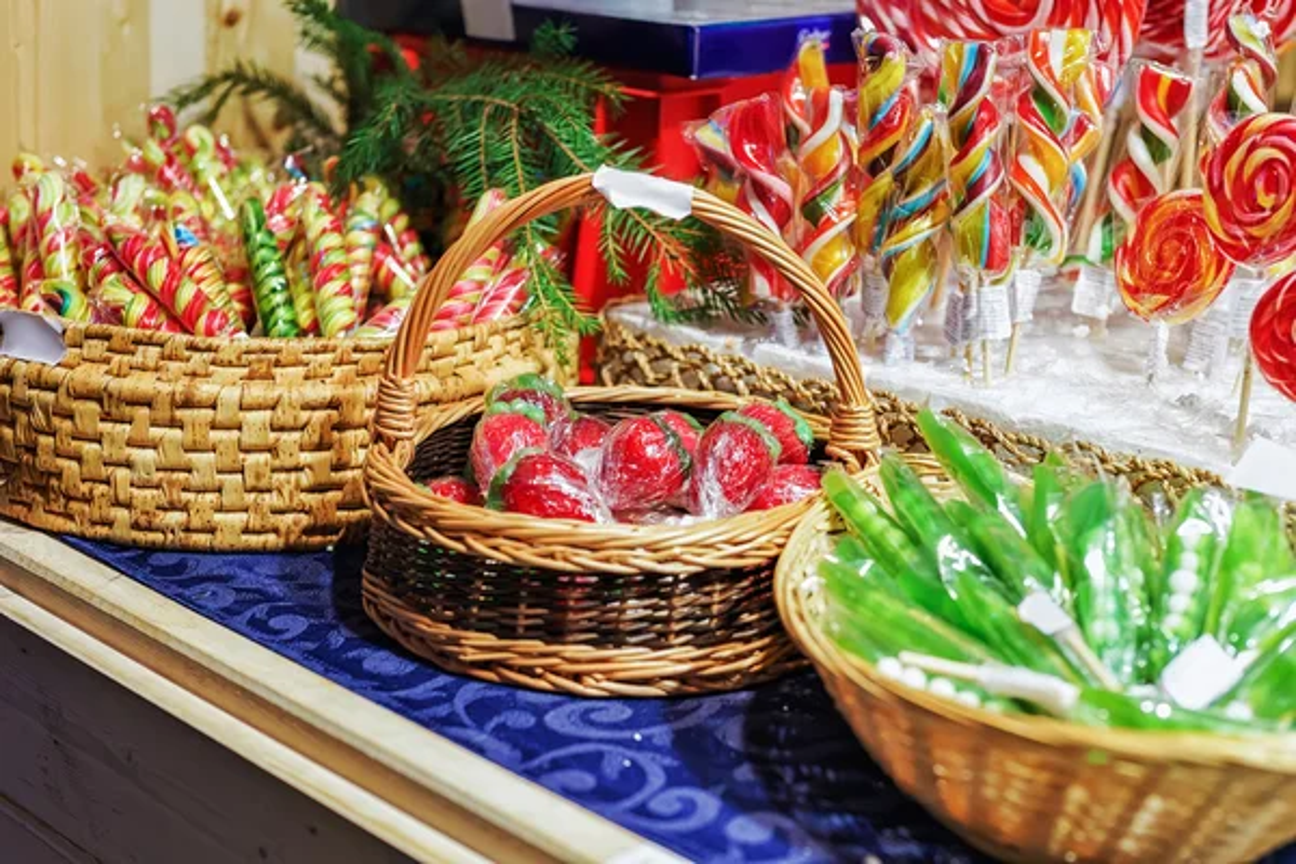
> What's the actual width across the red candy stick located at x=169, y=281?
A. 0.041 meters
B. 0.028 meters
B
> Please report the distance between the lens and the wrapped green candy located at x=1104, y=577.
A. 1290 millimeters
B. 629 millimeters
A
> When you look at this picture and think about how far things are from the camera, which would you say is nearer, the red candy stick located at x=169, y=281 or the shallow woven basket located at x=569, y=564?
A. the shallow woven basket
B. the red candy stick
A
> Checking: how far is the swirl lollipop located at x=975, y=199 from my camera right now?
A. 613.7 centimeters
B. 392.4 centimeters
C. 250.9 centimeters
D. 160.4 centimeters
D
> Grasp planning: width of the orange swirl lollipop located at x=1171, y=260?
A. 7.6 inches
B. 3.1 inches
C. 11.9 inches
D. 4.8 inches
B
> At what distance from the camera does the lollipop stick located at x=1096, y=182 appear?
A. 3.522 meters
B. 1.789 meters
B
